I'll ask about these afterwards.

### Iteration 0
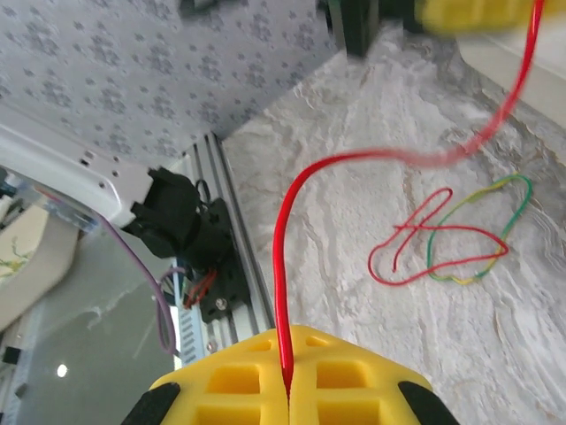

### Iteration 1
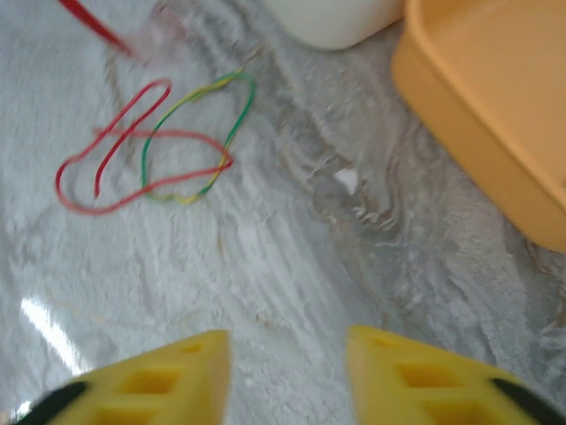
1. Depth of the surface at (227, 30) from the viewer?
about 30 centimetres
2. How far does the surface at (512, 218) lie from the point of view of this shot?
about 27 centimetres
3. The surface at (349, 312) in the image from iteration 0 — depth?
about 34 centimetres
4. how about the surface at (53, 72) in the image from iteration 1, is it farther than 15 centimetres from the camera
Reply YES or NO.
YES
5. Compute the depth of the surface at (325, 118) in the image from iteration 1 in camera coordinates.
about 29 centimetres
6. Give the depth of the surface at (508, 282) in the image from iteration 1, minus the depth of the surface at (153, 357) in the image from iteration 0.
-19 centimetres
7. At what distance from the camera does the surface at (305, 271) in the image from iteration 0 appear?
about 40 centimetres
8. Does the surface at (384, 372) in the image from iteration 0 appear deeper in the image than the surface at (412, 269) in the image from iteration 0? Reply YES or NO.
NO
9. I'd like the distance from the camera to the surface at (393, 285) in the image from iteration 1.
about 26 centimetres
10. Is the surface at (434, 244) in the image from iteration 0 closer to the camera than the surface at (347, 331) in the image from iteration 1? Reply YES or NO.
NO
